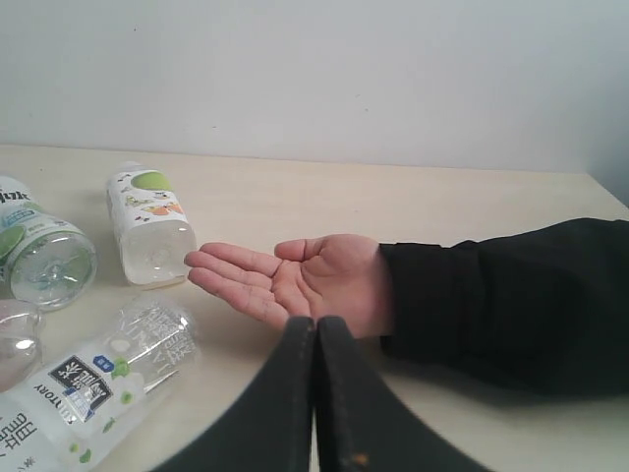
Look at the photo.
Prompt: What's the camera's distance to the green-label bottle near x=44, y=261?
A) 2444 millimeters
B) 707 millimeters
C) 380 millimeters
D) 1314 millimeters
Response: C

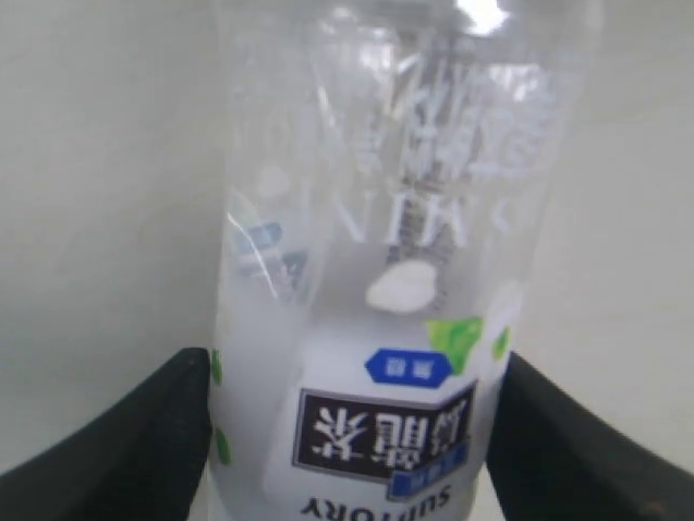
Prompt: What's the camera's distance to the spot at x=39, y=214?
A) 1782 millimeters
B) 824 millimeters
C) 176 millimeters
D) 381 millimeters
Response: C

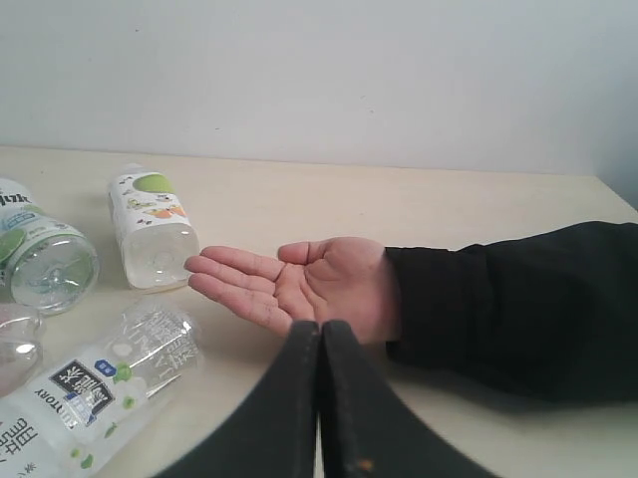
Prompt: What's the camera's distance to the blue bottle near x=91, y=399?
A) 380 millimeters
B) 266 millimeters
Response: B

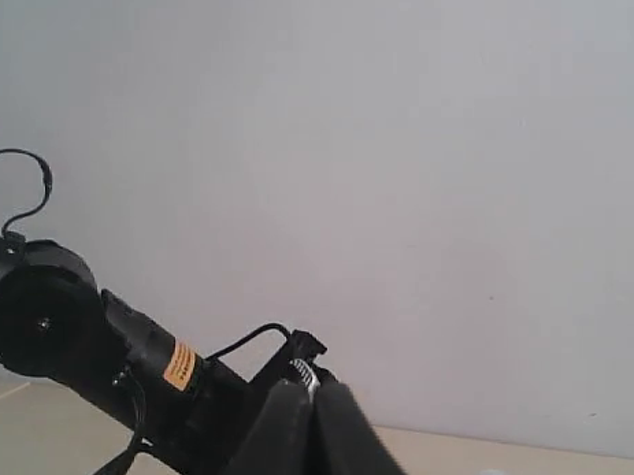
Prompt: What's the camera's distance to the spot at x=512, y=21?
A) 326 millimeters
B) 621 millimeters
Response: B

